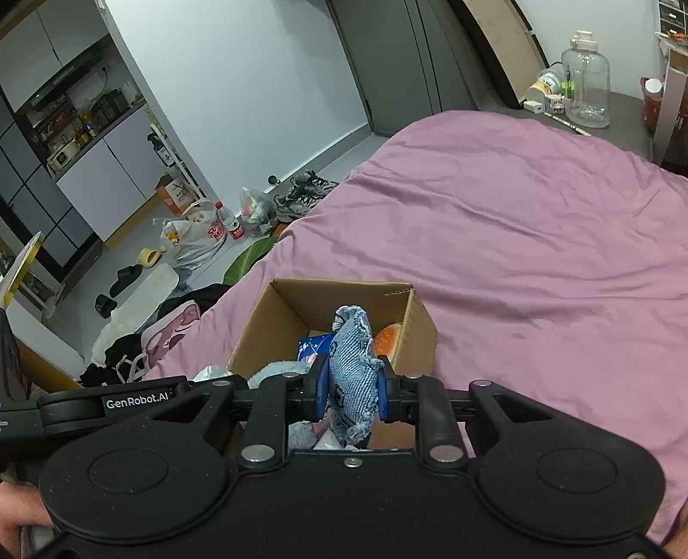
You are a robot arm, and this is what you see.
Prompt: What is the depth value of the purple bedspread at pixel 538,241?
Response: Roughly 34.4 cm.

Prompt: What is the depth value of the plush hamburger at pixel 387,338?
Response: Roughly 28.4 cm.

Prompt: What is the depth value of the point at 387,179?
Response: Roughly 49.6 cm.

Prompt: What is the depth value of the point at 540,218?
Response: Roughly 36.3 cm.

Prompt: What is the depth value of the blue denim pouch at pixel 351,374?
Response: Roughly 12.3 cm.

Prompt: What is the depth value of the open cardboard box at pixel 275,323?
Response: Roughly 32.5 cm.

